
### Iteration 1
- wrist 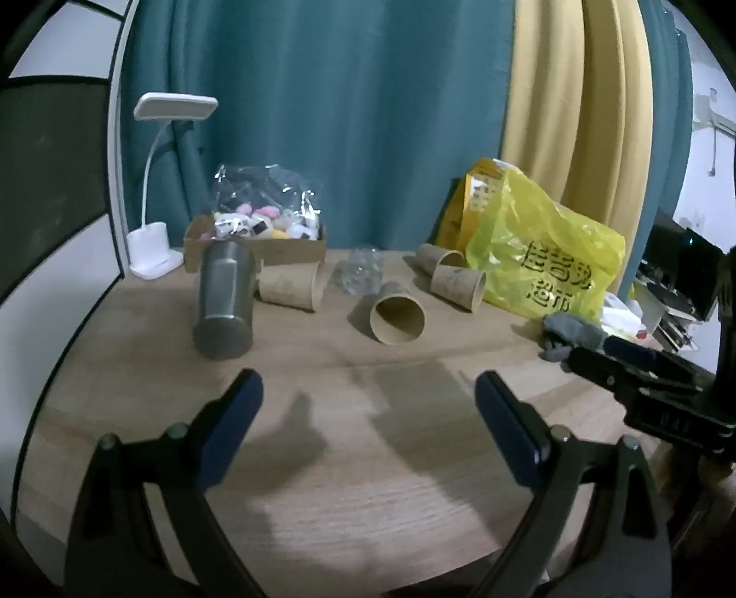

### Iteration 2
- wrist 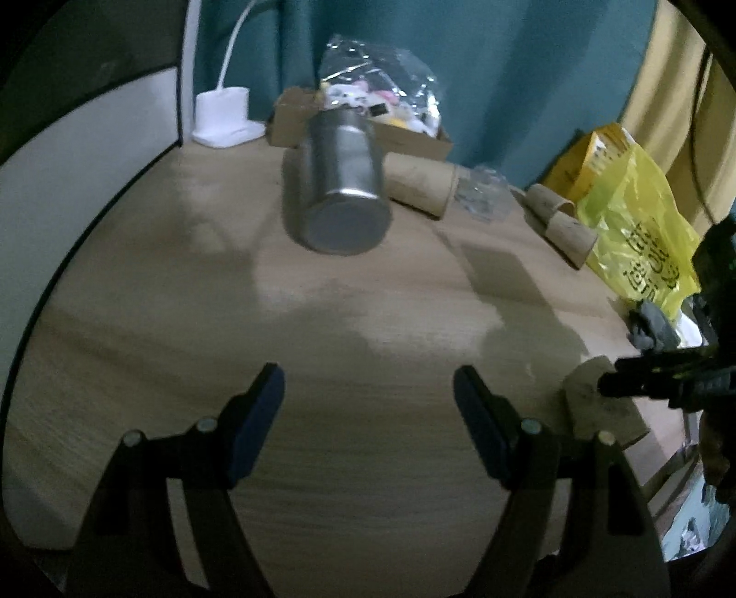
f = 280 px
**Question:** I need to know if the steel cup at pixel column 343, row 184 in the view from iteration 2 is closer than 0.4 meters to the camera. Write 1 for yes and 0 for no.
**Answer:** 1

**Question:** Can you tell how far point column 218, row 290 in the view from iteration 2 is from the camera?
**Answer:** The depth is 0.185 meters.

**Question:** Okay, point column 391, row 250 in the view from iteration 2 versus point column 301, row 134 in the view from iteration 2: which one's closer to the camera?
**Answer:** point column 391, row 250 in the view from iteration 2

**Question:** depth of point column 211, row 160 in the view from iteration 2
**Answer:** Estimated at 0.295 meters.

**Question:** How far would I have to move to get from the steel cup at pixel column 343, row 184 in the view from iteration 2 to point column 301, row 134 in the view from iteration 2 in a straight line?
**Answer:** Close to 0.216 meters.

